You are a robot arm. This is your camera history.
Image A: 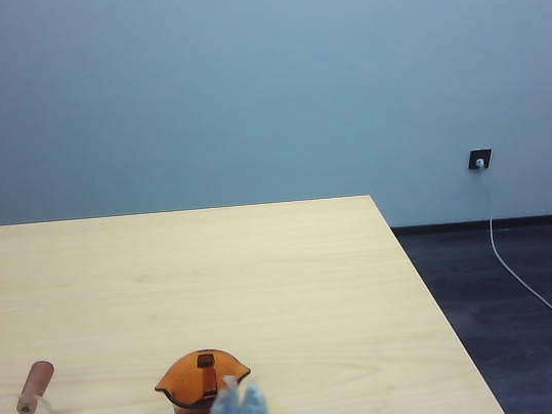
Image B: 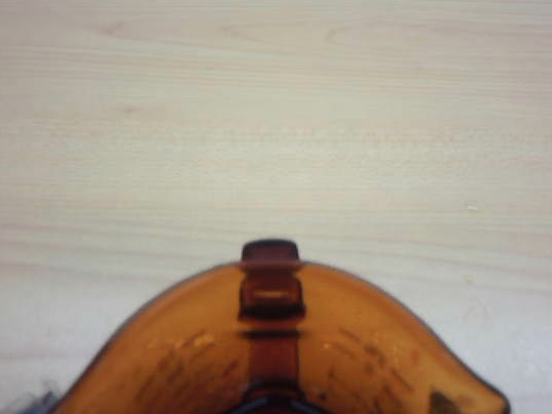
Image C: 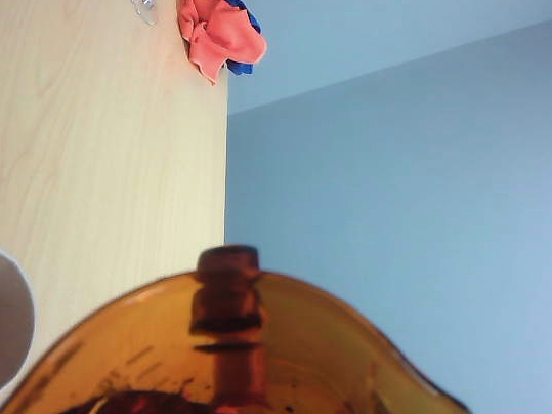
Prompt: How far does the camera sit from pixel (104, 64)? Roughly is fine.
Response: ~2 ft

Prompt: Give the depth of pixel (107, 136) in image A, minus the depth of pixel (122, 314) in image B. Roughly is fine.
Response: 5 ft

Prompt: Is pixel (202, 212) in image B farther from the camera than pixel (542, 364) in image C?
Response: No

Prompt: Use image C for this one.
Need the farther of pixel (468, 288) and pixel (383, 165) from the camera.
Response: Pixel (383, 165)

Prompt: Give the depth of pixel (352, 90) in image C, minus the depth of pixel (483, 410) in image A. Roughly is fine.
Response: 6 ft

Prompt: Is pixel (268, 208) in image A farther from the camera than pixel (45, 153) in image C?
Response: Yes

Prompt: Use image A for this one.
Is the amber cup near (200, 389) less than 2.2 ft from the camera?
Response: Yes

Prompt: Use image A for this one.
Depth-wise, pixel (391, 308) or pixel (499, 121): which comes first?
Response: Pixel (391, 308)

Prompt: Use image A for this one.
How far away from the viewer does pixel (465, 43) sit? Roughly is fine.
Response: ~6 ft

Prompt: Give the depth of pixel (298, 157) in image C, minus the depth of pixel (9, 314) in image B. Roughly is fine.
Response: 7 ft

